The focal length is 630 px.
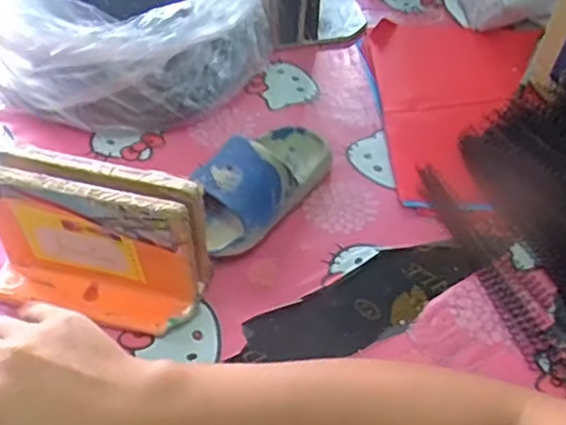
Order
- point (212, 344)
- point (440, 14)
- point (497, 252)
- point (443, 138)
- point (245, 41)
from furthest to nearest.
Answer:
point (440, 14), point (245, 41), point (443, 138), point (497, 252), point (212, 344)

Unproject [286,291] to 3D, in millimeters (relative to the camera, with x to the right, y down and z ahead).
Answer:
(3, 64, 510)

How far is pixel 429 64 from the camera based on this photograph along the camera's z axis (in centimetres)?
80.9

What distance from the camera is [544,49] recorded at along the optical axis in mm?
673

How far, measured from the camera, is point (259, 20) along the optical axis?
70.3cm

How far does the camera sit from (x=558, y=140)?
21.36 inches

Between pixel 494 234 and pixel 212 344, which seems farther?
pixel 494 234

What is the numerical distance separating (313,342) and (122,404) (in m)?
0.199

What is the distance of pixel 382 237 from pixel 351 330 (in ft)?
0.316

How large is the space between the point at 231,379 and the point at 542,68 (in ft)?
1.657

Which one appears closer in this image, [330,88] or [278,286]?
[278,286]

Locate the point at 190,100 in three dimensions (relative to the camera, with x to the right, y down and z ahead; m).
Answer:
(-0.092, -0.111, 0.629)

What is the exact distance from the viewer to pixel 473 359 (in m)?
0.478

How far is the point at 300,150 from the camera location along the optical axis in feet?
2.001

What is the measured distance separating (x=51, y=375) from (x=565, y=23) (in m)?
0.572

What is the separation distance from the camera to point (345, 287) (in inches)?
19.98

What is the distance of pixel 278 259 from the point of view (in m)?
0.534

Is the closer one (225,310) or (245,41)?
(225,310)

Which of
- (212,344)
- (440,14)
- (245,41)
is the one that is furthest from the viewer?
(440,14)

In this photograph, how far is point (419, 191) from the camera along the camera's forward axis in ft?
1.899

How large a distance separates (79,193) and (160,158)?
0.195 meters

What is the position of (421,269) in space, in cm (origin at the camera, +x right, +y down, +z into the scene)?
(11.3, 4.7, 52.2)

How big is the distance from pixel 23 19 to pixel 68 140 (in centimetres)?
11.8
